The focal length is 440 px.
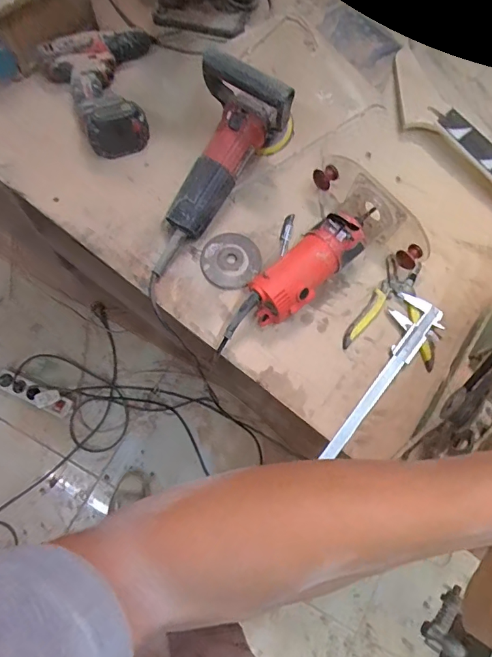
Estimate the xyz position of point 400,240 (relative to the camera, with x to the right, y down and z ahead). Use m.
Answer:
(0.229, -0.131, 0.644)

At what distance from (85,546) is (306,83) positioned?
74.8 centimetres

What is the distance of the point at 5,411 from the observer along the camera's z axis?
1255mm

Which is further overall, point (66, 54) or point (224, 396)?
point (224, 396)

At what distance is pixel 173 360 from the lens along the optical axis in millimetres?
1284

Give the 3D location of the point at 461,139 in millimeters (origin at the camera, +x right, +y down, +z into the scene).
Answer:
(332, -292, 673)

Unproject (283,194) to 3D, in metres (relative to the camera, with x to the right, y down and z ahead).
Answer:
(0.058, -0.207, 0.676)

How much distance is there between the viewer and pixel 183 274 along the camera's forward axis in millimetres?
627

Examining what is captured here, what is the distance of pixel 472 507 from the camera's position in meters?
0.216

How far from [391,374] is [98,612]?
19.19 inches

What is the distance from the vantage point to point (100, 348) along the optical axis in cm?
126.8

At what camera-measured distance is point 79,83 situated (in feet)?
2.106

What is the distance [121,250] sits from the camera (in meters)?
0.640

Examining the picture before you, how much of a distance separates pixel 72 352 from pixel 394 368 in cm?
101.3

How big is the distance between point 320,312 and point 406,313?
123mm

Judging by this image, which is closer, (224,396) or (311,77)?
(311,77)

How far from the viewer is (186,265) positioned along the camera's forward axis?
63.0cm

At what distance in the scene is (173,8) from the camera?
73.0cm

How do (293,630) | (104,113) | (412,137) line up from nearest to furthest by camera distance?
1. (104,113)
2. (412,137)
3. (293,630)

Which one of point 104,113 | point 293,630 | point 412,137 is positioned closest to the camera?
point 104,113

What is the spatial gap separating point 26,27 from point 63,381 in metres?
0.848

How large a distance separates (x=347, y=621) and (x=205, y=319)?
0.993m
